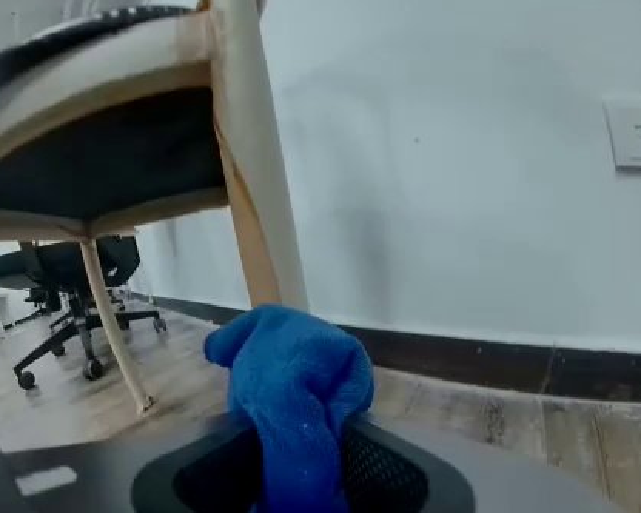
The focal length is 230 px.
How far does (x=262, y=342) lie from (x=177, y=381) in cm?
55.9

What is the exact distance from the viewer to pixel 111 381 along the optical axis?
0.47 m

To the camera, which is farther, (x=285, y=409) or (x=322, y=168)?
(x=322, y=168)

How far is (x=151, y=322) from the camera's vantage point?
1043 millimetres

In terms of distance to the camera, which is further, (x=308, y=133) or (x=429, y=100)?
(x=308, y=133)

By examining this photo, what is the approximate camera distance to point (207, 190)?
1.252ft

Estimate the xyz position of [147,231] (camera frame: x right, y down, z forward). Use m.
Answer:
(-1.077, -0.191, 1.270)

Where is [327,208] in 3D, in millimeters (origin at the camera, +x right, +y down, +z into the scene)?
(14, -93, 458)

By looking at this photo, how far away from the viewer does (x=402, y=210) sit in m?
0.37

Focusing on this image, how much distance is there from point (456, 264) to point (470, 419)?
0.23 meters

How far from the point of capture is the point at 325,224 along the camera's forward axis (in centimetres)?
46.6

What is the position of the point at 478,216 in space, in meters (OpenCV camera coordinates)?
(0.223, -0.063, 0.304)

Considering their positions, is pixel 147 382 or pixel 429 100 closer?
pixel 429 100

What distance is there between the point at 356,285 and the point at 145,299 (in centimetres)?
199.3

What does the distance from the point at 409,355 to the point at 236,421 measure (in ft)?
1.27

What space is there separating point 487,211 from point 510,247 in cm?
5.8

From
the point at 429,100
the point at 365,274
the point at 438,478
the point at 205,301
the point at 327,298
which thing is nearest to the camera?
the point at 438,478

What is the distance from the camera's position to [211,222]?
2.427 feet

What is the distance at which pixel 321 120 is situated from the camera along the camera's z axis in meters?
0.43

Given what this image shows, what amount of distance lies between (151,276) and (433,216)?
169.1 centimetres

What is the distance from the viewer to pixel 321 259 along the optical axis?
0.48 metres

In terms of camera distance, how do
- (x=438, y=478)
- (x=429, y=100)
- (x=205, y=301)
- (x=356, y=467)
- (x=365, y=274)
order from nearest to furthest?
(x=438, y=478), (x=356, y=467), (x=429, y=100), (x=365, y=274), (x=205, y=301)

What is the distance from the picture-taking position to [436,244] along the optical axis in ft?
1.13
